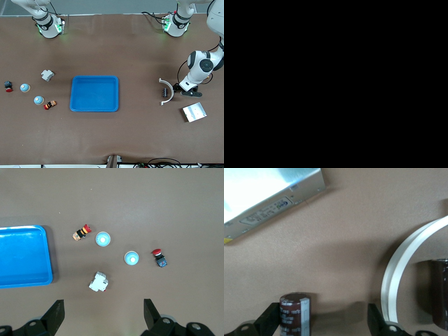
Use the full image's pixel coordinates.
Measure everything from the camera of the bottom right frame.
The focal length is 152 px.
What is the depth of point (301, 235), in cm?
15.8
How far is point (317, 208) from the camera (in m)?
0.156
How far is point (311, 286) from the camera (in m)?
0.160
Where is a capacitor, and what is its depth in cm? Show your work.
Location: (295, 323)
Edge pixels: (280, 319), (310, 319)
Size in pixels = 310 - 280 = 30 px
Physical size ≈ 2.7 cm
Distance from the camera = focal length * physical size / size in pixels = 152 * 2.7 / 30 = 13.7 cm
